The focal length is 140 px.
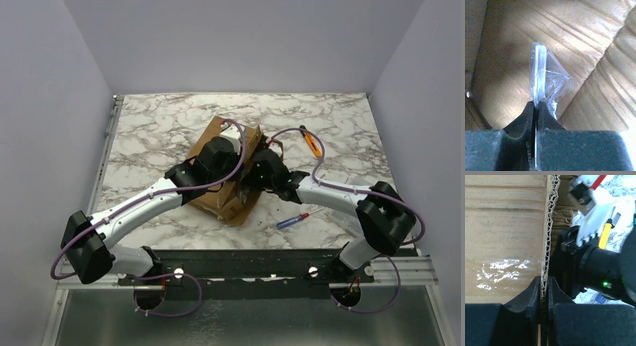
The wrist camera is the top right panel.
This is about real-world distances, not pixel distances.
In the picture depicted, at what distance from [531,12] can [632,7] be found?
0.429ft

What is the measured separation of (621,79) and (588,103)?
5.0 centimetres

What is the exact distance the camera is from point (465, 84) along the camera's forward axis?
32.6cm

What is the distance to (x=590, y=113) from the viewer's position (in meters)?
0.19

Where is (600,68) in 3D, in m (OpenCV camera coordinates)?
(0.062, -0.021, 0.178)

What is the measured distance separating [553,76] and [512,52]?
0.337 feet

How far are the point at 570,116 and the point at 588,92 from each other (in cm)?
4.4

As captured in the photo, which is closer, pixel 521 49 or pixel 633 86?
pixel 633 86

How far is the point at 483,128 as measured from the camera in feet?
1.01

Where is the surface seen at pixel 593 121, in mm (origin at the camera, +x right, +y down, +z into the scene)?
(57, 48, 192)

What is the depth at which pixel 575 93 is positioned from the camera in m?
0.20

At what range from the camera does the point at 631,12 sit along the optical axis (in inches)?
6.16

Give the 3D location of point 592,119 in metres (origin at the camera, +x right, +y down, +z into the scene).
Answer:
(0.056, 0.045, 0.192)

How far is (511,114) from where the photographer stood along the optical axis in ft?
0.85

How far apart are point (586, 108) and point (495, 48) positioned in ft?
0.61

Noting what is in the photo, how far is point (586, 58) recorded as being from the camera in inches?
7.26

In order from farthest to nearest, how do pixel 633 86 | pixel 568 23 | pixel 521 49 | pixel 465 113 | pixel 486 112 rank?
pixel 465 113 > pixel 486 112 > pixel 521 49 > pixel 568 23 > pixel 633 86

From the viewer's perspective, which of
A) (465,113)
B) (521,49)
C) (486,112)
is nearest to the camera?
(521,49)

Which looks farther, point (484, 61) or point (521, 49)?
point (484, 61)

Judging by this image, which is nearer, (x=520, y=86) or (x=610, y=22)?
(x=610, y=22)

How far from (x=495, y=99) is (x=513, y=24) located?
14.1cm

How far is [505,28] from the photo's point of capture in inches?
9.34

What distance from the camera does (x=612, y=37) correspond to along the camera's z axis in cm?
16.8
